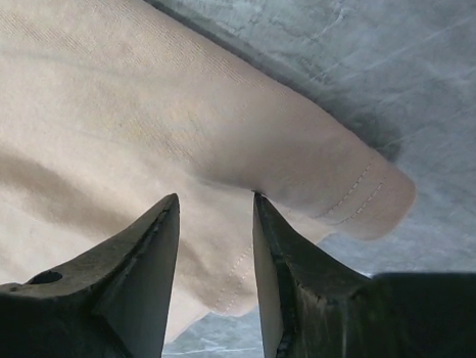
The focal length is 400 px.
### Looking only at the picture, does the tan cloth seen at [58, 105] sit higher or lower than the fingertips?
higher

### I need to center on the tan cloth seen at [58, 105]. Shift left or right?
left

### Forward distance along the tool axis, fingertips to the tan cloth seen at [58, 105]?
~2.9 cm

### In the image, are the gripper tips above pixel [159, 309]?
yes

